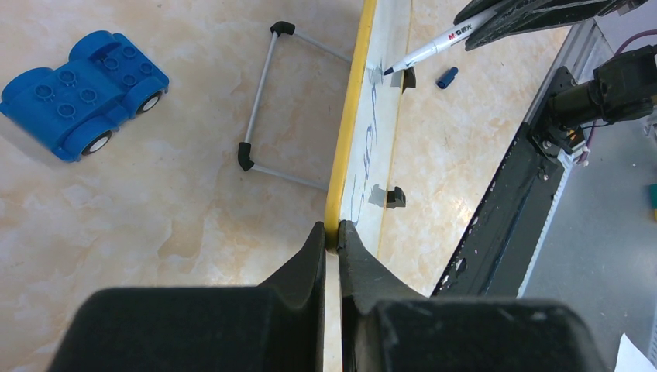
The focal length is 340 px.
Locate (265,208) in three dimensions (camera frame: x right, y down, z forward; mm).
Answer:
(-62, 21, 305)

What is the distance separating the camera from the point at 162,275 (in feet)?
0.847

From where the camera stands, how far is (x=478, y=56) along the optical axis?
49.5 cm

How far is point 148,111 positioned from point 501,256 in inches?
17.52

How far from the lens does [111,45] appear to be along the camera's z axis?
0.790 ft

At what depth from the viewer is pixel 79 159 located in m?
0.235

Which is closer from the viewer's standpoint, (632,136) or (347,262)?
(347,262)

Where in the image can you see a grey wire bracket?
(261, 87)

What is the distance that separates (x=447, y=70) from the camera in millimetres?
457

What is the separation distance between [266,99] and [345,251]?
246mm

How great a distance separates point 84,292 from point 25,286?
33mm

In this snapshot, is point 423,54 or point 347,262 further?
point 423,54

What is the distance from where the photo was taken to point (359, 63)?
0.487ft

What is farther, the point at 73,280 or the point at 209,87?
the point at 209,87

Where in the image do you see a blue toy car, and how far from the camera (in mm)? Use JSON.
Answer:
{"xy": [81, 93], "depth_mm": 218}

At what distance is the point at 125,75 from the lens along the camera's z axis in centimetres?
24.6

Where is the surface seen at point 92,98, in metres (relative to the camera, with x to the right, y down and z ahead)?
(-0.162, -0.059, 0.222)

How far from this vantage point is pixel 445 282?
0.397 m

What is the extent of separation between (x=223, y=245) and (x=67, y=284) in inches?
4.23
